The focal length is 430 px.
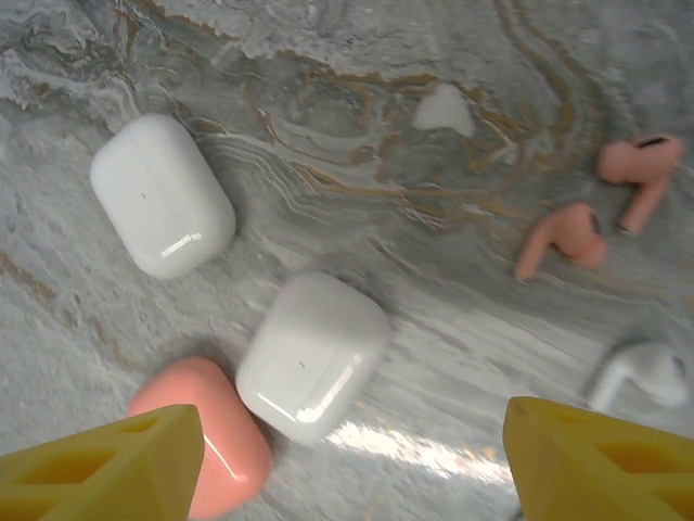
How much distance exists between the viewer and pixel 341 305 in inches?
5.98

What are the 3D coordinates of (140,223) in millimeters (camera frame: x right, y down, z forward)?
(-78, -14, 157)

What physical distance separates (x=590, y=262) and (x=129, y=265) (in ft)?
0.59

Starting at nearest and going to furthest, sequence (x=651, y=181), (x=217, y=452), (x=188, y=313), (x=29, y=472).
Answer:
1. (x=29, y=472)
2. (x=651, y=181)
3. (x=217, y=452)
4. (x=188, y=313)

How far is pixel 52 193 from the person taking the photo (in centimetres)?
18.6

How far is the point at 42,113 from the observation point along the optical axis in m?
0.18

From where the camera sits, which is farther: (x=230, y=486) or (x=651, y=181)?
(x=230, y=486)

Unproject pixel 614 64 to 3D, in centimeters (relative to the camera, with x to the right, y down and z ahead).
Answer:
(9.1, -6.7, 14.3)

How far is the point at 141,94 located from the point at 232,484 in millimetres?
160

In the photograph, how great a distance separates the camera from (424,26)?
154 mm

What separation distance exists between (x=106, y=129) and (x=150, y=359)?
0.10m

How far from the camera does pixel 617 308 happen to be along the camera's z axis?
0.482 feet

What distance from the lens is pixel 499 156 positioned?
15.1cm

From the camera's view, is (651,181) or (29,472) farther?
(651,181)

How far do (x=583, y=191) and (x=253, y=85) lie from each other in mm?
130

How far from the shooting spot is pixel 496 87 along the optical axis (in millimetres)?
150

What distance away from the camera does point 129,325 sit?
0.18m
